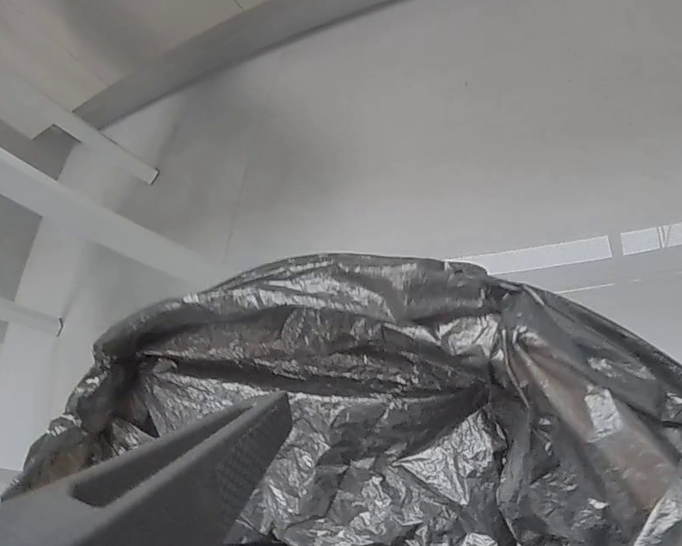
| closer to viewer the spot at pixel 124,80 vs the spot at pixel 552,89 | spot at pixel 552,89 |
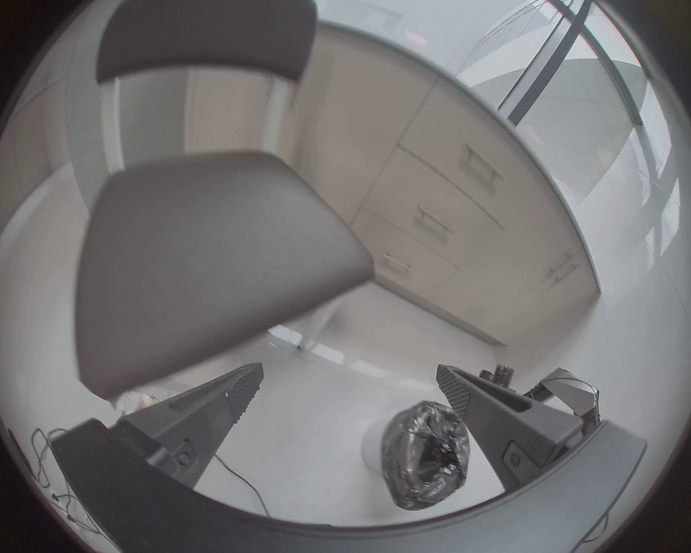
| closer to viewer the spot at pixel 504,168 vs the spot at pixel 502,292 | spot at pixel 504,168 |
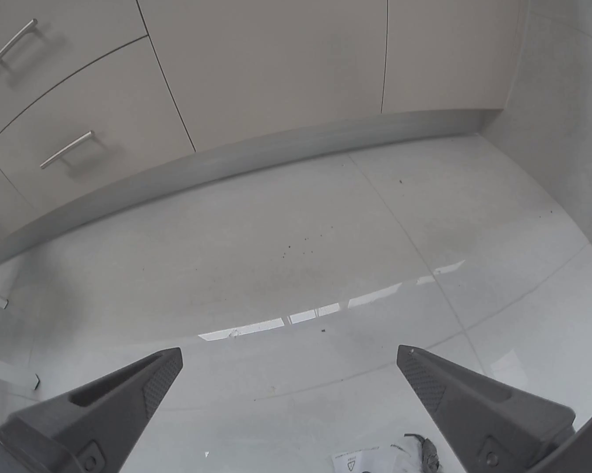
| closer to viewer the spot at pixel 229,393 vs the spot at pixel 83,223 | spot at pixel 229,393 |
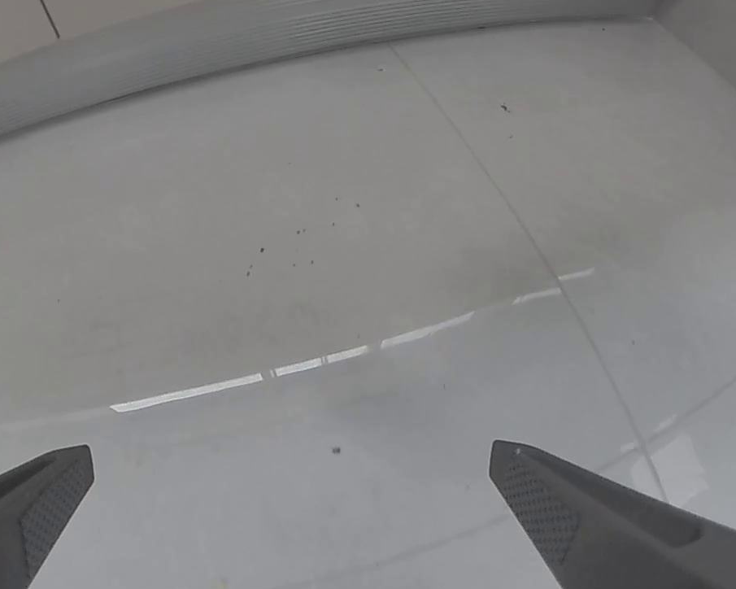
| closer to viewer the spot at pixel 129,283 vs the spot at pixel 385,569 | spot at pixel 385,569 |
